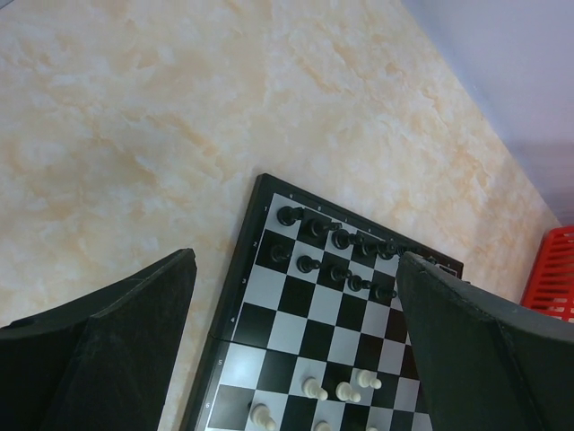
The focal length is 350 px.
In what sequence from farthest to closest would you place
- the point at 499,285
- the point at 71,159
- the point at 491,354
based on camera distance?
the point at 499,285, the point at 71,159, the point at 491,354

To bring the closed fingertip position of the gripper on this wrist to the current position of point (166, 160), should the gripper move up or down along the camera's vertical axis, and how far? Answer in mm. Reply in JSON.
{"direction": "up", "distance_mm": 64}

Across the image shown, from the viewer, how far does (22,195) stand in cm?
23.4

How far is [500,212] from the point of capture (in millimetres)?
500

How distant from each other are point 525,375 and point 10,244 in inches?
11.07

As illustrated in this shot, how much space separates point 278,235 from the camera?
30.6 cm

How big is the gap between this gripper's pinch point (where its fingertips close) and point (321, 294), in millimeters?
182

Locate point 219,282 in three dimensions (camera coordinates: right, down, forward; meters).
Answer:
(-0.061, 0.055, 0.294)

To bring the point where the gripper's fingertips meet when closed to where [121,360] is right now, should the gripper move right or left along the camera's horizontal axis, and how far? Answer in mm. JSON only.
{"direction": "left", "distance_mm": 45}

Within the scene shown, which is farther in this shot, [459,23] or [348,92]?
[459,23]

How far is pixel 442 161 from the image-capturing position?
1.471ft

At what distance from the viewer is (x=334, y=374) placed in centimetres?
32.1

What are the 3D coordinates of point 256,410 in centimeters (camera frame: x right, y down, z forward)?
(-2.8, 15.6, 27.9)

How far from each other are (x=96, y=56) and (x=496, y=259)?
1.711ft

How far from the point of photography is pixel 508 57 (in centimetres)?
43.1

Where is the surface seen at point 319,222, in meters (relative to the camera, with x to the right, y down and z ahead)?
(0.026, 0.006, 0.319)

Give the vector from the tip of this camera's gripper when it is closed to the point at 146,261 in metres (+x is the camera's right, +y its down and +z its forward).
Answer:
(-0.112, 0.016, 0.118)

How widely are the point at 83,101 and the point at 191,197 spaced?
4.11 inches

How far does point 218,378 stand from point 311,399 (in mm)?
91

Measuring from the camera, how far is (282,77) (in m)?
0.342

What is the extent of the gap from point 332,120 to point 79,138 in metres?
0.232

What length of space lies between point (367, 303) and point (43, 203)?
0.285 m

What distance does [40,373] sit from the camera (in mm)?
61

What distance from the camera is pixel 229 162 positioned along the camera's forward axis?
0.307 meters

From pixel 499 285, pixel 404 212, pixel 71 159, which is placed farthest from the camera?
pixel 499 285

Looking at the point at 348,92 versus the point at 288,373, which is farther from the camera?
the point at 348,92

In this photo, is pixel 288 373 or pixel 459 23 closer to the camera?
pixel 288 373
